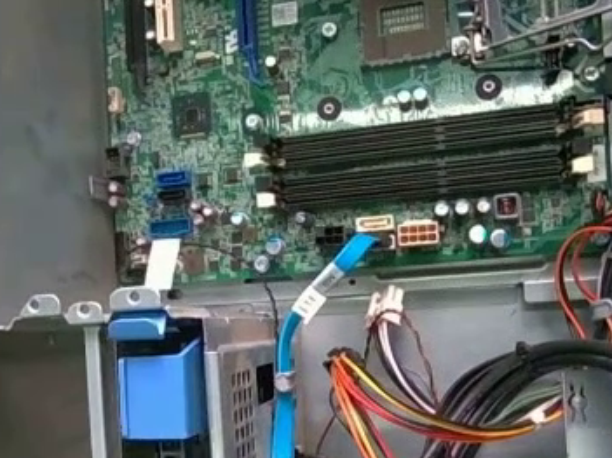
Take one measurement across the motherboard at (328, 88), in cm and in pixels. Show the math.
Real size ≈ 24.3 cm
Edges: (109, 91), (608, 85)
Apparent size = √((608 - 109)² + (91 - 85)²) = 499 px
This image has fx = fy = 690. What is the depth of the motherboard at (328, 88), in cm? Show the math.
Distance from the camera = focal length · real size / apparent size = 690 · 24.3 / 499 = 33.6 cm
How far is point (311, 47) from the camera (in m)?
0.342
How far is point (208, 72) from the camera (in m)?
0.356
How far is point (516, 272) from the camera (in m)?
0.326
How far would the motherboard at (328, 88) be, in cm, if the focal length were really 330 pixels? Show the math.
Distance from the camera = focal length · real size / apparent size = 330 · 24.3 / 499 = 16.1 cm
